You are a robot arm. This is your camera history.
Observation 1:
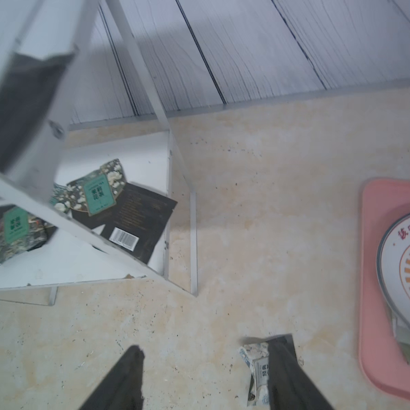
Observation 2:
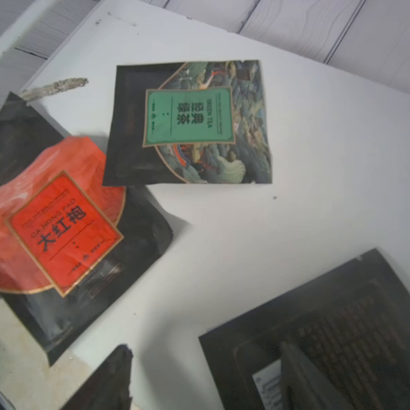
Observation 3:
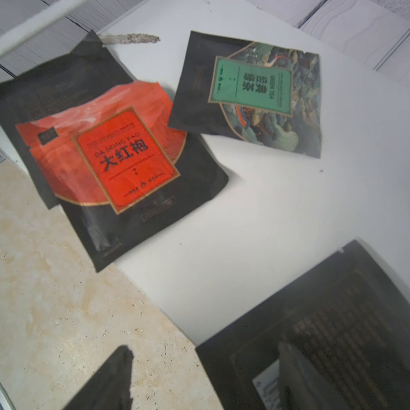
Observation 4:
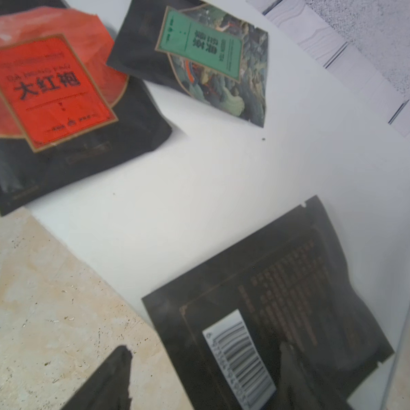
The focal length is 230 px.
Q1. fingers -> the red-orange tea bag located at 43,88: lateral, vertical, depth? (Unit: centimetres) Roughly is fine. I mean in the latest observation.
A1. Go 8 centimetres left, 9 centimetres up and 5 centimetres forward.

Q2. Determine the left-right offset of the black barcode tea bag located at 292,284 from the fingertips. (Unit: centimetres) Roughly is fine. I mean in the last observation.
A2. 4 centimetres right.

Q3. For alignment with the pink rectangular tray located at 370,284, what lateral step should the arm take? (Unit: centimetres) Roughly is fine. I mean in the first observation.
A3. 24 centimetres right to line up with the pink rectangular tray located at 370,284.

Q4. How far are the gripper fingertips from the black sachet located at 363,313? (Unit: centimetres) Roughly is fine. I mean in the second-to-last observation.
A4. About 7 centimetres from the black sachet located at 363,313.

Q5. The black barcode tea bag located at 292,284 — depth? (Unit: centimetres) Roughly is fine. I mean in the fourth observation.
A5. 11 centimetres from the camera.

